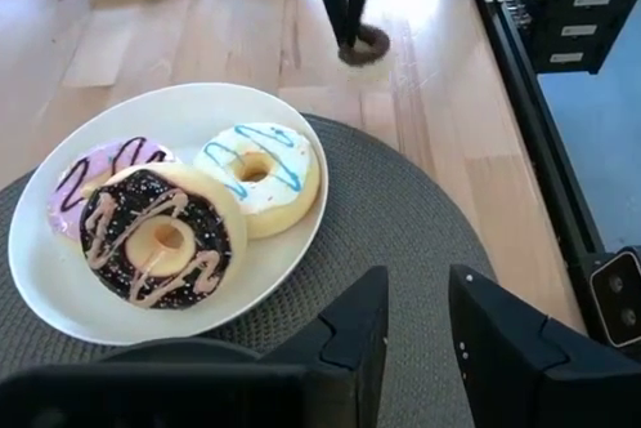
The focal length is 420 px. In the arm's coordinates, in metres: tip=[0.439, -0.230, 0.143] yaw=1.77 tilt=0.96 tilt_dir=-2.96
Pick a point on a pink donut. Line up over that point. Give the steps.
Pink donut: at (89, 178)
Going straight down, the gripper lands at: (398, 397)
Offset right in the image: about -0.195 m
Offset up in the image: about 0.122 m
Image right, in the arm's axes = (cos(yaw), sin(yaw)) = (cos(1.77), sin(1.77)) = (-0.198, 0.980)
Image up, in the arm's axes = (-sin(yaw), cos(yaw)) = (-0.980, -0.198)
Move = offset right * image right + offset up * image up = -0.195 * (-0.198, 0.980) + 0.122 * (-0.980, -0.198) = (-0.081, -0.215) m
New position = tip + move = (0.439, -0.230) + (-0.081, -0.215) = (0.358, -0.445) m
Length of the move = sqrt((-0.081)^2 + (-0.215)^2) = 0.230 m
Already lined up (within 0.02 m)? 0.230 >= 0.02, so no
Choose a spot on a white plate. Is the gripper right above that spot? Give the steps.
White plate: at (44, 288)
Going straight down, the gripper lands at: (398, 397)
Offset right in the image: about -0.203 m
Offset up in the image: about 0.055 m
Image right, in the arm's axes = (cos(yaw), sin(yaw)) = (cos(1.77), sin(1.77)) = (-0.198, 0.980)
Image up, in the arm's axes = (-sin(yaw), cos(yaw)) = (-0.980, -0.198)
Move = offset right * image right + offset up * image up = -0.203 * (-0.198, 0.980) + 0.055 * (-0.980, -0.198) = (-0.014, -0.210) m
New position = tip + move = (0.439, -0.230) + (-0.014, -0.210) = (0.425, -0.440) m
Length of the move = sqrt((-0.014)^2 + (-0.210)^2) = 0.210 m
Lined up (within 0.02 m)? 0.210 >= 0.02, so no
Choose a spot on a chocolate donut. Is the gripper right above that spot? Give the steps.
Chocolate donut: at (157, 240)
Going straight down, the gripper lands at: (398, 397)
Offset right in the image: about -0.129 m
Offset up in the image: about 0.069 m
Image right, in the arm's axes = (cos(yaw), sin(yaw)) = (cos(1.77), sin(1.77)) = (-0.198, 0.980)
Image up, in the arm's axes = (-sin(yaw), cos(yaw)) = (-0.980, -0.198)
Move = offset right * image right + offset up * image up = -0.129 * (-0.198, 0.980) + 0.069 * (-0.980, -0.198) = (-0.042, -0.140) m
New position = tip + move = (0.439, -0.230) + (-0.042, -0.140) = (0.397, -0.370) m
Length of the move = sqrt((-0.042)^2 + (-0.140)^2) = 0.146 m
Lined up (within 0.02 m)? 0.146 >= 0.02, so no
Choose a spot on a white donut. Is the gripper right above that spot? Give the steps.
White donut: at (260, 174)
Going straight down, the gripper lands at: (398, 397)
Offset right in the image: about -0.090 m
Offset up in the image: about 0.135 m
Image right, in the arm's axes = (cos(yaw), sin(yaw)) = (cos(1.77), sin(1.77)) = (-0.198, 0.980)
Image up, in the arm's axes = (-sin(yaw), cos(yaw)) = (-0.980, -0.198)
Move = offset right * image right + offset up * image up = -0.090 * (-0.198, 0.980) + 0.135 * (-0.980, -0.198) = (-0.114, -0.115) m
New position = tip + move = (0.439, -0.230) + (-0.114, -0.115) = (0.325, -0.345) m
Length of the move = sqrt((-0.114)^2 + (-0.115)^2) = 0.162 m
Lined up (within 0.02 m)? 0.162 >= 0.02, so no
